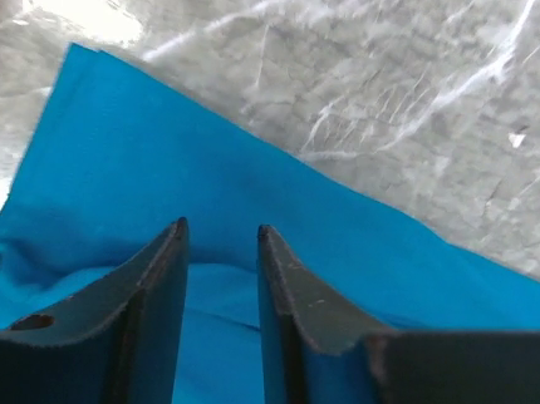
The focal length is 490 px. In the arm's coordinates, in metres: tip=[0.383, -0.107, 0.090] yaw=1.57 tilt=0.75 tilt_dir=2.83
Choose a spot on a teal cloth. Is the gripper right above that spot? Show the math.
Teal cloth: at (127, 157)
Spot straight below the gripper: (184, 187)
Error right in the image ≈ -0.024 m
Error up in the image ≈ 0.014 m
Image right, in the arm's axes = (cos(yaw), sin(yaw)) = (cos(1.57), sin(1.57)) = (0.001, 1.000)
Image up, in the arm's axes = (-sin(yaw), cos(yaw)) = (-1.000, 0.001)
Move = error right × image right + error up × image up = -0.024 × (0.001, 1.000) + 0.014 × (-1.000, 0.001) = (-0.014, -0.024) m
Target = tip + move = (0.383, -0.107) + (-0.014, -0.024) = (0.369, -0.131) m
Distance to move = √((-0.014)² + (-0.024)²) = 0.028 m
Lined up (within 0.02 m)? 0.028 ≥ 0.02, so no
